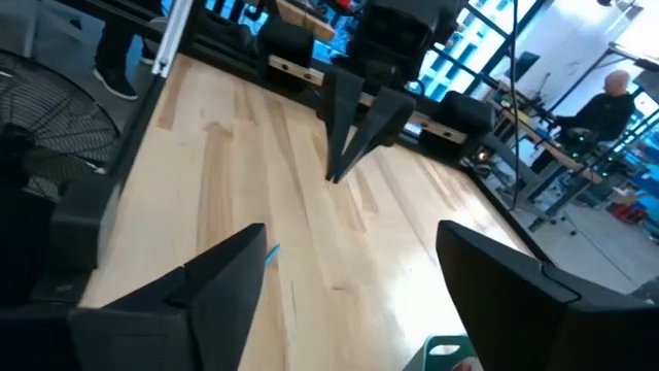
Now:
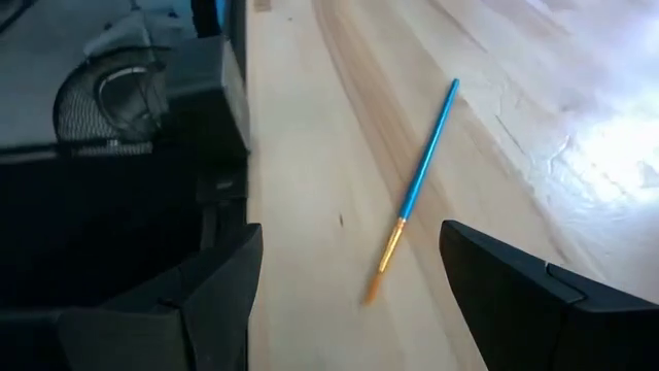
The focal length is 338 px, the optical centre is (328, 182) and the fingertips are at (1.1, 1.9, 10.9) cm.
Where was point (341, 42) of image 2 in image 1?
[213, 183]
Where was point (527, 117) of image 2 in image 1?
[310, 288]
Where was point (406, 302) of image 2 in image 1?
out of view
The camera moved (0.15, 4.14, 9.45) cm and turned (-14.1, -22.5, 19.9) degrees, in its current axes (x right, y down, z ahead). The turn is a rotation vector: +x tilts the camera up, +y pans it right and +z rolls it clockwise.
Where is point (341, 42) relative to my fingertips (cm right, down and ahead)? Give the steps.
Same point in image 1: (213, 183)
Lens distortion: small
Corrected for the turn = (213, 183) rotated by (14.1, 22.5, -19.9) degrees = (340, 117)
Parallax in y = 117 - 42 = 75 px
Pixels from centre = 117 - 182 = -65 px
Depth = (focal length * move down - pixels from centre * move ahead) / parallax = (338 * 4.14 - (-65) * 9.45) / 75 = (1399.32 - (-614.25)) / 75 = 2013.57 / 75 = 26.8 cm
Right of the camera = (x - centre x) * depth / focal length = (341 - 328) * 26.8 / 338 = 1.0 cm
Down from the camera = (y - centre y) * depth / focal length = (42 - 182) * 26.8 / 338 = -11.1 cm
Offset = (right, down, depth) - fingertips = (1.0, -11.1, 26.8) - (1.1, 1.9, 10.9) = (-0.1, -13.0, 15.9) cm
Between the fingers? no
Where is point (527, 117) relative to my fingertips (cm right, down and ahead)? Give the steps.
Same point in image 1: (310, 288)
Lens distortion: small
Corrected for the turn = (310, 288) rotated by (14.1, 22.5, -19.9) degrees = (468, 183)
Parallax in y = 183 - 117 = 66 px
Pixels from centre = 183 - 182 = 1 px
Depth = (focal length * move down - pixels from centre * move ahead) / parallax = (338 * 4.14 - 1 * 9.45) / 66 = (1399.32 - 9.45) / 66 = 1389.87 / 66 = 21.1 cm
Right of the camera ~ 12.6 cm
Down from the camera ~ -4.1 cm
Offset = (right, down, depth) - fingertips = (12.6, -4.1, 21.1) - (1.1, 1.9, 10.9) = (11.5, -6.0, 10.2) cm
Between the fingers? no
